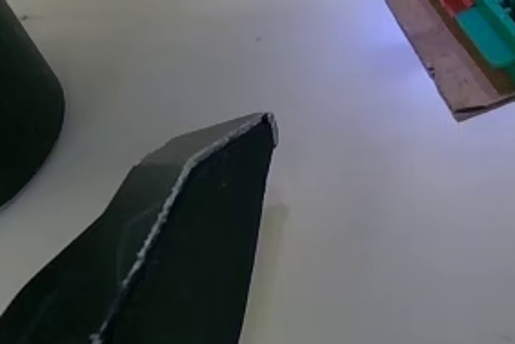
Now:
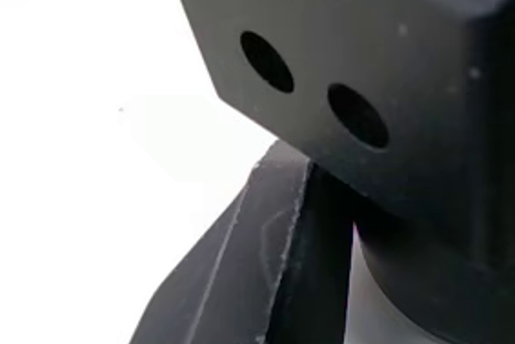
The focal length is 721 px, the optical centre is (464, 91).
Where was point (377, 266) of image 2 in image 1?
out of view
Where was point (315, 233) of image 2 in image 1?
on the gripper
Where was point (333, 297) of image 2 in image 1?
on the gripper
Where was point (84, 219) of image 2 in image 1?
out of view
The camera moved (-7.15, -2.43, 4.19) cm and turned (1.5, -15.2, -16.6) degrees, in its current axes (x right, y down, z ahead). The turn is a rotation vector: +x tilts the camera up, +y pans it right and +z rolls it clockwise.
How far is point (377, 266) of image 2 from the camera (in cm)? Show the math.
Match in image 1: out of view, so can't triangulate
Depth by eye ~ 8.6 cm
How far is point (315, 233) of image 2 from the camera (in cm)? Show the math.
Match in image 1: it moves with the camera, so can't triangulate
Depth by eye ~ 6.9 cm
